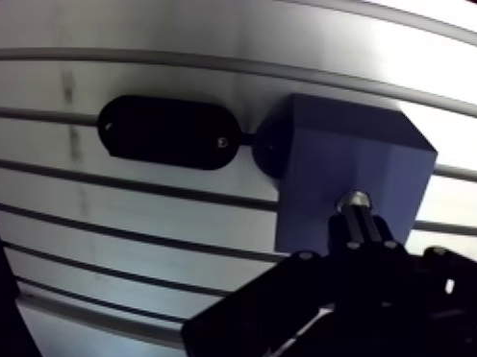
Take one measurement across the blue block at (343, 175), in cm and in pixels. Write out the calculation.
Actual span ≈ 7.4 cm
Opposite edges: (284, 172), (427, 180)
Span in the image = √((427 − 284)² + (180 − 172)²) = 143 px
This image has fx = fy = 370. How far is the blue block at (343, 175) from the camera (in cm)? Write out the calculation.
Depth = focal length × actual span / span in the image = 370 × 7.4 / 143 = 19.1 cm
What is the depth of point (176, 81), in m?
0.231
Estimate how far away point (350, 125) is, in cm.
19.0
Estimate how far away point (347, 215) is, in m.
0.163
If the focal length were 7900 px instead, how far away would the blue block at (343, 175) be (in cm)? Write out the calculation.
Depth = focal length × actual span / span in the image = 7900 × 7.4 / 143 = 408.8 cm
